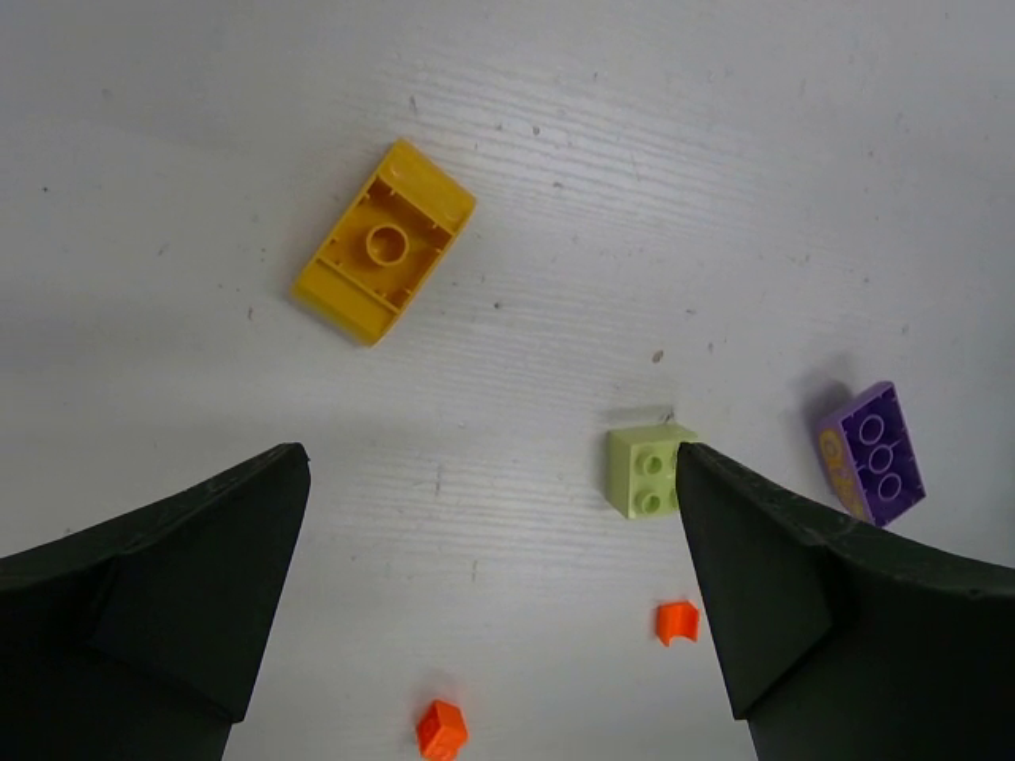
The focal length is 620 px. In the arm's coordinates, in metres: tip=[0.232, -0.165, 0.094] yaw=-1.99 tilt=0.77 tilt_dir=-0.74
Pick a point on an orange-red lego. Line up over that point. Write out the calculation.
Orange-red lego: pixel (441, 733)
Where the gripper would land: (430, 398)
Offset right in the image ≈ -0.001 m
Offset up in the image ≈ -0.136 m
Image right, in the arm's axes = (cos(yaw), sin(yaw)) = (cos(-1.99), sin(-1.99)) = (-0.407, -0.913)
Image up, in the arm's axes = (-sin(yaw), cos(yaw)) = (0.913, -0.407)
Move = offset right × image right + offset up × image up = -0.001 × (-0.407, -0.913) + (-0.136) × (0.913, -0.407) = (-0.124, 0.056) m
New position = tip + move = (0.232, -0.165) + (-0.124, 0.056) = (0.108, -0.109) m
Distance to move = √((-0.124)² + 0.056²) = 0.136 m
Lined up before the move (within 0.02 m)? 0.136 ≥ 0.02, so no
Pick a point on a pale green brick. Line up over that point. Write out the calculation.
Pale green brick: pixel (639, 452)
Where the gripper would land: (430, 398)
Offset right in the image ≈ 0.077 m
Offset up in the image ≈ -0.023 m
Image right, in the arm's axes = (cos(yaw), sin(yaw)) = (cos(-1.99), sin(-1.99)) = (-0.407, -0.913)
Image up, in the arm's axes = (-sin(yaw), cos(yaw)) = (0.913, -0.407)
Move = offset right × image right + offset up × image up = 0.077 × (-0.407, -0.913) + (-0.023) × (0.913, -0.407) = (-0.052, -0.061) m
New position = tip + move = (0.232, -0.165) + (-0.052, -0.061) = (0.180, -0.226) m
Distance to move = √((-0.052)² + (-0.061)²) = 0.080 m
Lined up before the move (within 0.02 m)? 0.080 ≥ 0.02, so no
